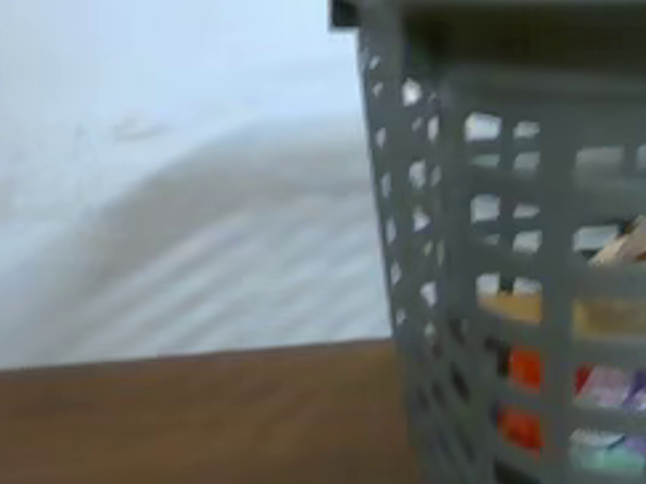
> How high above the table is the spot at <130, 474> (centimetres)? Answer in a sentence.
It's 0.0 cm up.
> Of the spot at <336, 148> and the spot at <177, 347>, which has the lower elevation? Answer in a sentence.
The spot at <177, 347> is lower.
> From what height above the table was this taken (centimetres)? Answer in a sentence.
The camera is at 28.7 cm.
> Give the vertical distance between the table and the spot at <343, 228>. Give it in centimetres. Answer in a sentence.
Its height is 8.8 cm.
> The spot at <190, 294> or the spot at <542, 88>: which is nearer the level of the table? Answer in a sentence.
It's the spot at <190, 294>.
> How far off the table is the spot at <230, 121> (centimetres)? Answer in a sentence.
Its height is 17.2 cm.
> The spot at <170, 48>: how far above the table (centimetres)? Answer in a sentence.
Its height is 22.5 cm.
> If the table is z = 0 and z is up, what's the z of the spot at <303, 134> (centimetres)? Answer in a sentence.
It's 15.9 cm up.
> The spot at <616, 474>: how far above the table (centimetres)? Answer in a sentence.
It's 13.6 cm up.
